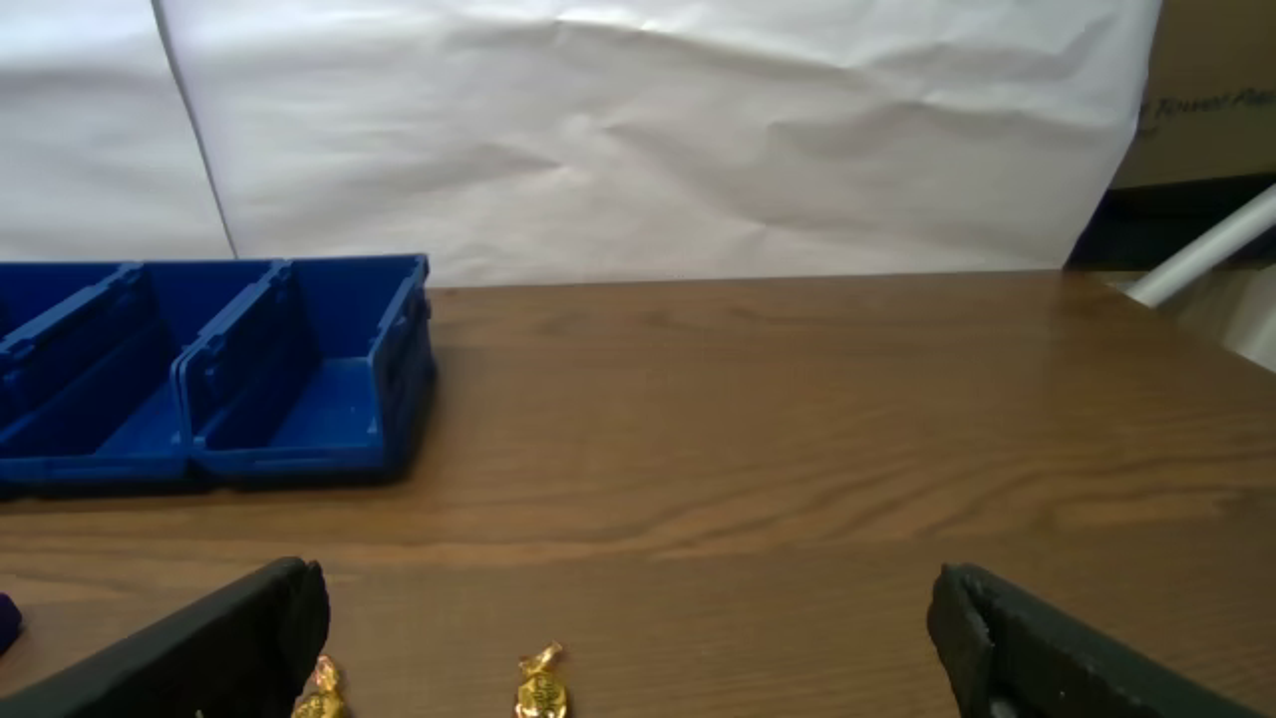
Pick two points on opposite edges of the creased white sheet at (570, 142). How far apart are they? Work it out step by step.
Physical size ≈ 80.7 cm
Endpoints: (210, 142), (1129, 142)
Apparent size = 1129 - 210 = 919 px
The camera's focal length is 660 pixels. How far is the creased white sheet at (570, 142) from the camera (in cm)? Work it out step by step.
Distance = focal length · physical size / apparent size = 660 · 80.7 / 919 = 58.0 cm
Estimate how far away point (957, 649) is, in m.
0.09
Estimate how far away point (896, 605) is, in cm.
30.0
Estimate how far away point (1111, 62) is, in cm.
56.7
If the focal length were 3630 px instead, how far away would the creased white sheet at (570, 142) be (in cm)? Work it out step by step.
Distance = focal length · physical size / apparent size = 3630 · 80.7 / 919 = 318.8 cm
